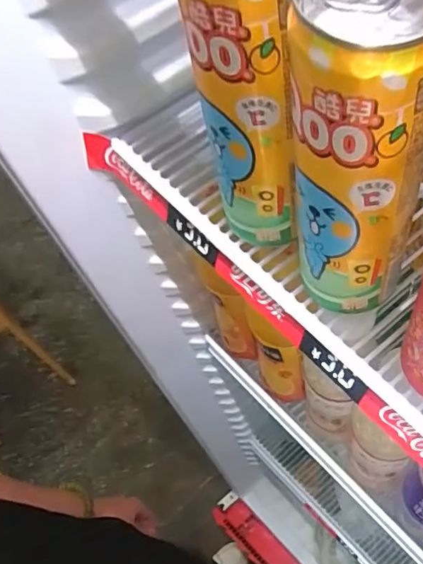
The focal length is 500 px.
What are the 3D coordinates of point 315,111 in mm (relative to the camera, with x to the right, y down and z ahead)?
(39, -58, 199)

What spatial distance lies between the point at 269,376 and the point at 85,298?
1.664 meters

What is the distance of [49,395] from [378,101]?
178.5 cm

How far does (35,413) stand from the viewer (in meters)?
1.778

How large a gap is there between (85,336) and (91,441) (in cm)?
40.5

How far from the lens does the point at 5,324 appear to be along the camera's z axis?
1488mm

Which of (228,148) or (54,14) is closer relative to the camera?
(228,148)

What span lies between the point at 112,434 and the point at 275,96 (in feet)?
5.227

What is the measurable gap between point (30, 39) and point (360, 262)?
0.726ft

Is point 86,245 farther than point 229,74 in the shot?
Yes

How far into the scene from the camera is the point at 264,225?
30.5cm

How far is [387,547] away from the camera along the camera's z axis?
0.746 metres

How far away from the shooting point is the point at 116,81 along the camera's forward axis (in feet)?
1.241

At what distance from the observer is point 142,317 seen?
55.0cm

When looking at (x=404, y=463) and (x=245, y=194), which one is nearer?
(x=245, y=194)

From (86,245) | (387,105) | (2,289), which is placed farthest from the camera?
(2,289)

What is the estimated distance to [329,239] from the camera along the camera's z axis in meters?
0.241

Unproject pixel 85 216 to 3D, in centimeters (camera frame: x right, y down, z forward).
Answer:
(-9.1, -4.3, 44.0)

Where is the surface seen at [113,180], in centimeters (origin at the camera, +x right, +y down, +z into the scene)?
(-6.5, -6.6, 41.8)

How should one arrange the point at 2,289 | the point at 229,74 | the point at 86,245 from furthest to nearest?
the point at 2,289 → the point at 86,245 → the point at 229,74

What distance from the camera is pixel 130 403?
5.661ft

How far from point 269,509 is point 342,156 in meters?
1.050

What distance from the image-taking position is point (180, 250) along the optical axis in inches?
19.29
